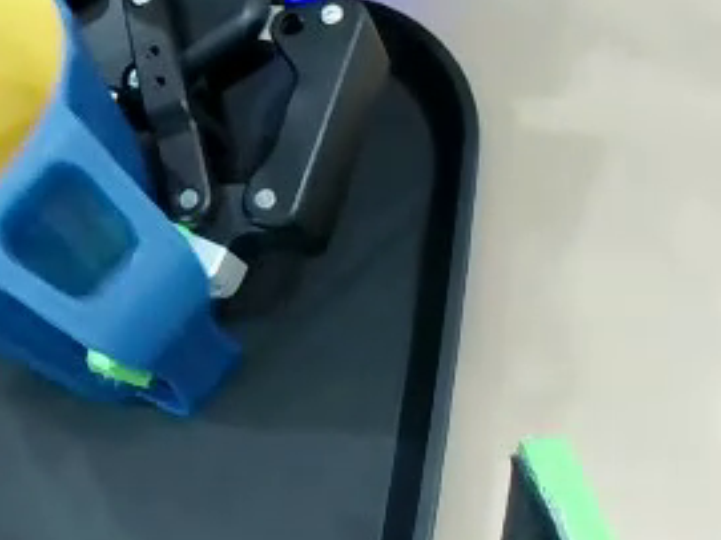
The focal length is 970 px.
**If I'm looking through this camera, how far away is the spot at 54,320?**
Close to 0.196 m.

**Which is farther from the spot the photo was taken from, the spot at 461,248 or the spot at 110,317?**
The spot at 461,248, it's more distant.

**Along the viewing direction, how far away is the spot at 453,259?**
The spot at 453,259 sits about 0.266 m away.

**At what distance from the camera does the spot at 528,259 appear?**
Somewhere near 0.275 m.

**Check: the spot at 192,65 nearer than 0.1 m to camera? (yes/no)**
No

**From the camera, how far is the spot at 301,67?**
Depth: 0.223 m.

**Could you work out the distance between the spot at 192,65 and the spot at 528,259?**
0.110 m

